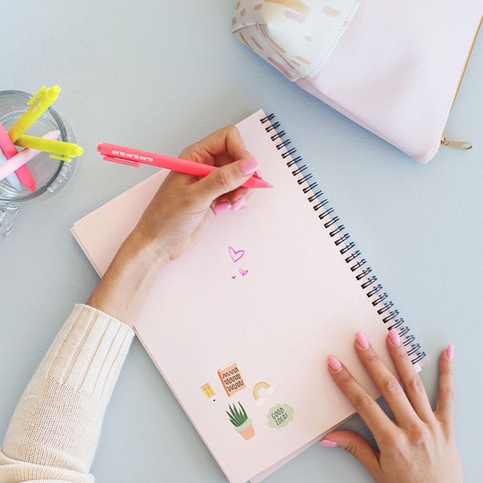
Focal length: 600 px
(1) Could you tell me the width of the black spiral wire?
Solution: 0.013 m
(2) Report the depth value at the pink pen at (163,162).
A. 0.605 m
B. 1.272 m
C. 0.417 m
D. 0.877 m
Solution: C
(3) What's the spatial distance between the knitted sweater cuff at (88,352) and the black spiral wire at (344,244)?
A. 0.219 m
B. 0.654 m
C. 0.315 m
D. 0.454 m
Solution: A
(4) Measure the straight-line distance from the gold zipper at (444,138) to the pink pen at (163,162).
A. 0.159 m
B. 0.485 m
C. 0.334 m
D. 0.231 m
Solution: D
(5) Depth to the knitted sweater cuff, please.
A. 0.454 m
B. 0.976 m
Solution: A
